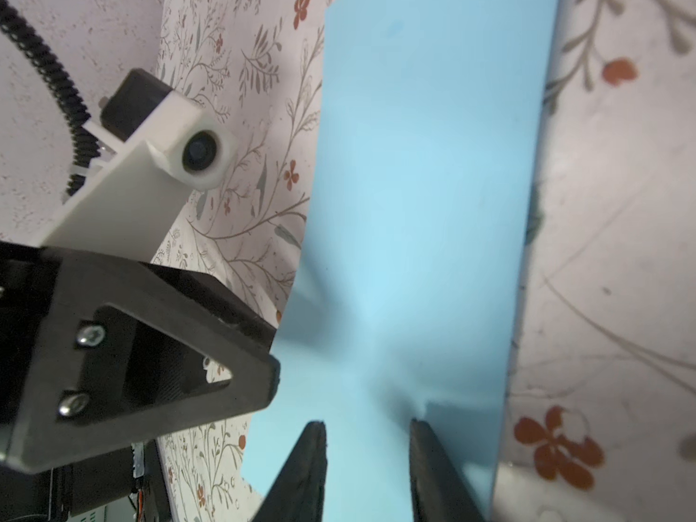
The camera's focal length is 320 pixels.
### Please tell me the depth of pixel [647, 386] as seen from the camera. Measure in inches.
2.2 inches

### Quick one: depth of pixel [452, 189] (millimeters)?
90 millimeters

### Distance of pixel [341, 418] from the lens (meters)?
0.126 meters

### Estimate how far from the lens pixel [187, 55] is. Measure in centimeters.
32.7 centimeters

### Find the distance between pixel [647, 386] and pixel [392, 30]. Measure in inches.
4.7 inches

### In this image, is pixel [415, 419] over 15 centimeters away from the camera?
no

